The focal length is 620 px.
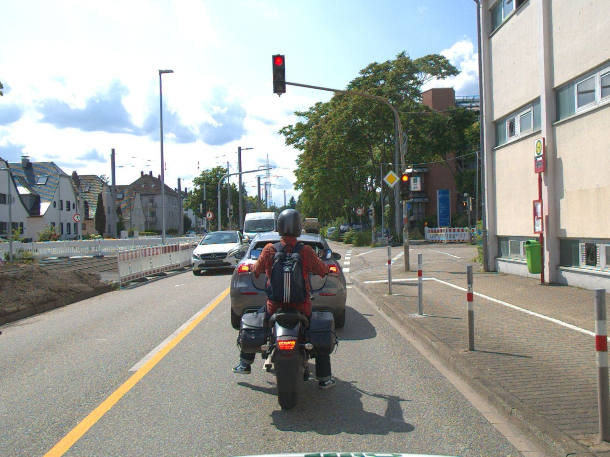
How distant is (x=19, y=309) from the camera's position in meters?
11.9

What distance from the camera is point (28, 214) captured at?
6847 centimetres

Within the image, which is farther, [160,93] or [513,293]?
[160,93]

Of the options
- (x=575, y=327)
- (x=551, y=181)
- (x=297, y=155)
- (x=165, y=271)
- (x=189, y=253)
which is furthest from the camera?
(x=297, y=155)

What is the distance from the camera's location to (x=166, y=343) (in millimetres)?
8203

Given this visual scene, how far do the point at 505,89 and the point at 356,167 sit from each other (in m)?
57.8

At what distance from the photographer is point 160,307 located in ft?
41.4

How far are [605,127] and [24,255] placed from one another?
104 feet

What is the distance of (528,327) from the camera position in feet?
27.5

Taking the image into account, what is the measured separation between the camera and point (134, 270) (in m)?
19.7

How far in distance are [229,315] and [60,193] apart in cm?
7325

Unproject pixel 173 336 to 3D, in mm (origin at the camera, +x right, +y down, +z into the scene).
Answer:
(-1857, 1462, 8765)

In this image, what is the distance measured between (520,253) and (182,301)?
9175 millimetres

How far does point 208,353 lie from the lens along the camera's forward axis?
24.8ft

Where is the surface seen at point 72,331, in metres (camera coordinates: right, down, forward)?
(-3.68, 1.56, 9.87)

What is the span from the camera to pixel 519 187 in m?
16.2

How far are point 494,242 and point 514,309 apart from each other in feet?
27.5

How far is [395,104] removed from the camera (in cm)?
5538

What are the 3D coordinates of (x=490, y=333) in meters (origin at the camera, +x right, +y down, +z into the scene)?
(2.46, 1.32, 8.12)

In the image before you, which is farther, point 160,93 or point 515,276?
point 160,93

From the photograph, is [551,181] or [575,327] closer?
[575,327]

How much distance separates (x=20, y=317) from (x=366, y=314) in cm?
656

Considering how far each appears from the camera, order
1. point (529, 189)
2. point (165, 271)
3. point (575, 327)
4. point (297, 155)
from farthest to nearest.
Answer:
1. point (297, 155)
2. point (165, 271)
3. point (529, 189)
4. point (575, 327)
